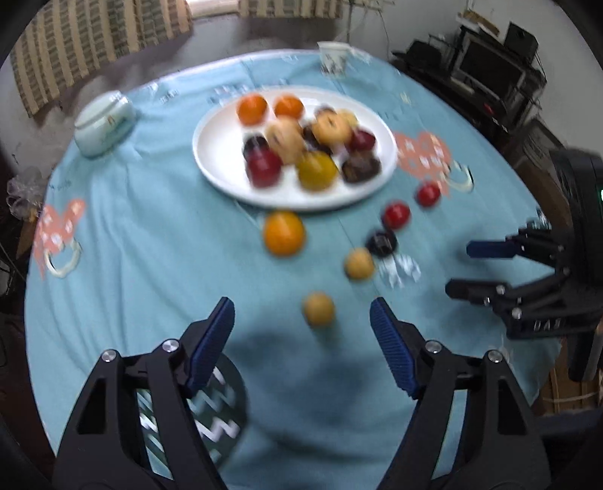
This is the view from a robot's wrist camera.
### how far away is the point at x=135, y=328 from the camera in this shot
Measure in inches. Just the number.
6.2

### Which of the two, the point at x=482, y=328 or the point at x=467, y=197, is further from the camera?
point at x=467, y=197

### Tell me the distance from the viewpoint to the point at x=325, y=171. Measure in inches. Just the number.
8.7

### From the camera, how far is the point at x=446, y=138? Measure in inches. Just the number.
13.3

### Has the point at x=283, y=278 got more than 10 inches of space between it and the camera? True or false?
false

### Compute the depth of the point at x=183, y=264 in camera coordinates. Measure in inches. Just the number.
7.9

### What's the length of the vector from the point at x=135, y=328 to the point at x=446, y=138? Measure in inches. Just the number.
20.7

